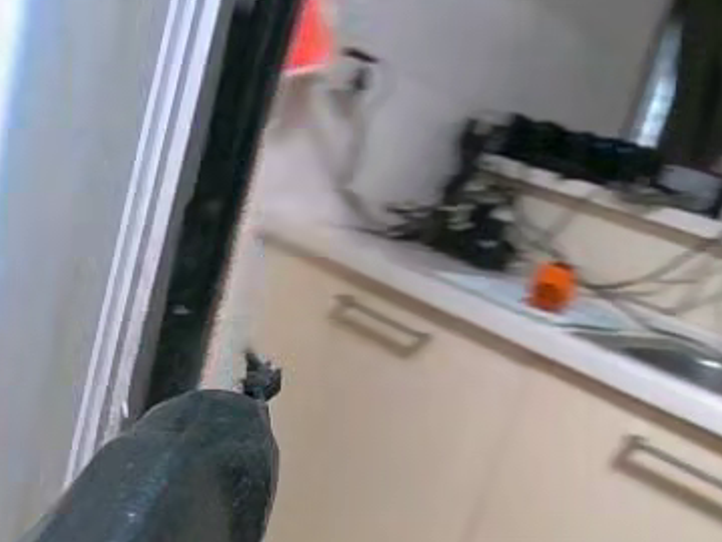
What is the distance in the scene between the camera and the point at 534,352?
1048 millimetres

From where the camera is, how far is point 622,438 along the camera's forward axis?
3.200 feet

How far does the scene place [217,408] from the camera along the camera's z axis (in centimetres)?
8.9

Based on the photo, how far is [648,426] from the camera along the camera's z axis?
0.954 m

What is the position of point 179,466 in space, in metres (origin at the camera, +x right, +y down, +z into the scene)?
(-0.016, 0.018, 0.075)

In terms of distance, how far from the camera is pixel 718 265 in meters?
1.318

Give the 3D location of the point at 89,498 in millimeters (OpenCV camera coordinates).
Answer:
(-23, 20, 71)

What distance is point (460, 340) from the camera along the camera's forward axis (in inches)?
44.13

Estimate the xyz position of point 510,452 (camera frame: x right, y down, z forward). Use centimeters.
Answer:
(20.1, 24.5, 106.3)

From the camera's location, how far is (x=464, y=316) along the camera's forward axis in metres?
1.114

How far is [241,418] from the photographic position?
8.9cm

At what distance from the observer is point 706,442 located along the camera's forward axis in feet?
2.988
